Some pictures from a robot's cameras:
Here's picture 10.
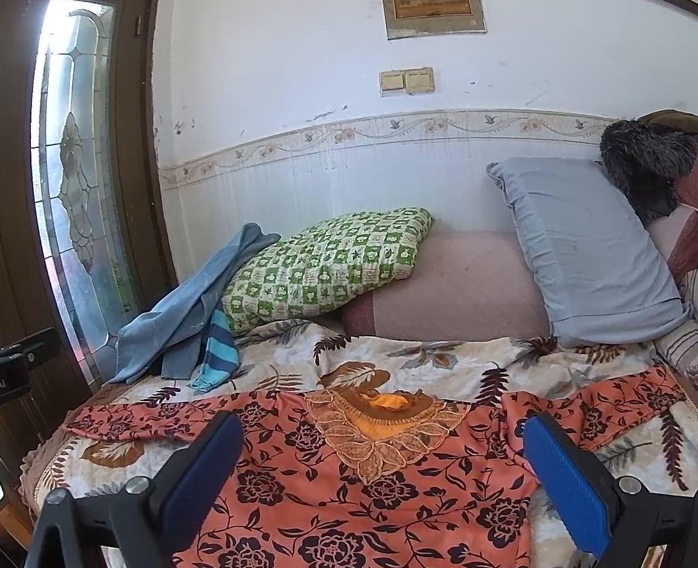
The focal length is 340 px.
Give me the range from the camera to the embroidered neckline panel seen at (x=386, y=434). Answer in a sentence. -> The depth of the embroidered neckline panel seen at (x=386, y=434) is 49.2 centimeters.
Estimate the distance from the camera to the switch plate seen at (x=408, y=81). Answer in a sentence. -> From the lens, the switch plate seen at (x=408, y=81) is about 94.4 centimeters away.
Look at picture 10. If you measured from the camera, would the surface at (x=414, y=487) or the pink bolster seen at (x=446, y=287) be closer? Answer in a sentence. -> Comparing the surface at (x=414, y=487) with the pink bolster seen at (x=446, y=287), the nearer to the camera is the surface at (x=414, y=487).
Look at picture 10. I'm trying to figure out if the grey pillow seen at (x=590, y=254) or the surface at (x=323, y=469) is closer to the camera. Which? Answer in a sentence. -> Of the grey pillow seen at (x=590, y=254) and the surface at (x=323, y=469), nearest the camera position is the surface at (x=323, y=469).
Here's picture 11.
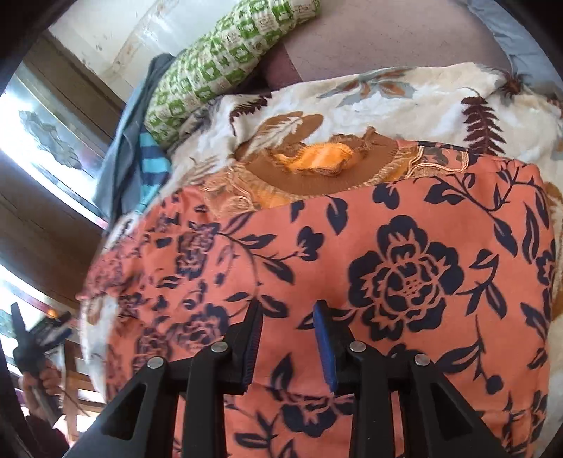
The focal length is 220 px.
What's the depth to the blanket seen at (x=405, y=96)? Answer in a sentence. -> The blanket seen at (x=405, y=96) is at a depth of 20.2 centimeters.
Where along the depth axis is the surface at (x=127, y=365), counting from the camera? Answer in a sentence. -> Looking through the camera, the surface at (x=127, y=365) is about 18.0 centimeters away.
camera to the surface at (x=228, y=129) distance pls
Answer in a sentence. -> The camera is separated from the surface at (x=228, y=129) by 35.1 centimeters.
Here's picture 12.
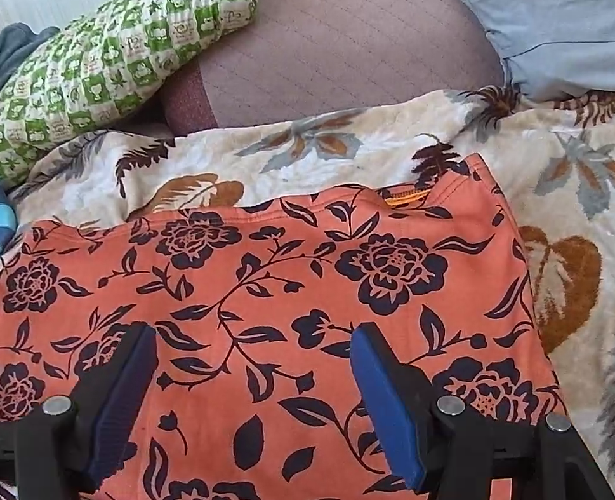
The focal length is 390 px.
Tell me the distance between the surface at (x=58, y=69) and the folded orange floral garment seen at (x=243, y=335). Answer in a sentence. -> The straight-line distance between the surface at (x=58, y=69) and the folded orange floral garment seen at (x=243, y=335) is 50.9 centimeters.
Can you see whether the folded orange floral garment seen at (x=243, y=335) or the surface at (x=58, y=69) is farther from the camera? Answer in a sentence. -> Between the folded orange floral garment seen at (x=243, y=335) and the surface at (x=58, y=69), the greater distance from the camera belongs to the surface at (x=58, y=69).
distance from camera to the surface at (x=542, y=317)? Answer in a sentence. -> In camera coordinates, the surface at (x=542, y=317) has a depth of 24.9 centimeters.
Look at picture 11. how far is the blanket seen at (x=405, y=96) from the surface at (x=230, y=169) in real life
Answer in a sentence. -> The estimated distance from the blanket seen at (x=405, y=96) to the surface at (x=230, y=169) is 25.3 centimeters.
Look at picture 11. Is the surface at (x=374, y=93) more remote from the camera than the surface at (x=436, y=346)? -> yep
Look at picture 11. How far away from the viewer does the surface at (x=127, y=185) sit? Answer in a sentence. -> The range from the camera to the surface at (x=127, y=185) is 45.3 centimeters.
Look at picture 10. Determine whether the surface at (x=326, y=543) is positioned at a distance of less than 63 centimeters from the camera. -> yep
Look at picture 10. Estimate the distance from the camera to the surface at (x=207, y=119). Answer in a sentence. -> The photo places the surface at (x=207, y=119) at a depth of 119.8 centimeters.
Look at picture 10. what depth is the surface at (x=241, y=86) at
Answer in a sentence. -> The camera sees the surface at (x=241, y=86) at a depth of 111.4 centimeters.
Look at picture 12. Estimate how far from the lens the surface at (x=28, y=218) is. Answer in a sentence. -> As far as I can tell, the surface at (x=28, y=218) is 45.1 centimeters from the camera.
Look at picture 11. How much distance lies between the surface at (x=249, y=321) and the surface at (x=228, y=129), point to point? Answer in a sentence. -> The distance from the surface at (x=249, y=321) to the surface at (x=228, y=129) is 37.2 centimeters.
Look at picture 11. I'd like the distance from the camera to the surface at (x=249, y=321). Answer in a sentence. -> The photo places the surface at (x=249, y=321) at a depth of 9.6 centimeters.
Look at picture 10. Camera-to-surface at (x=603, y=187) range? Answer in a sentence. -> In camera coordinates, the surface at (x=603, y=187) has a depth of 71.7 centimeters.
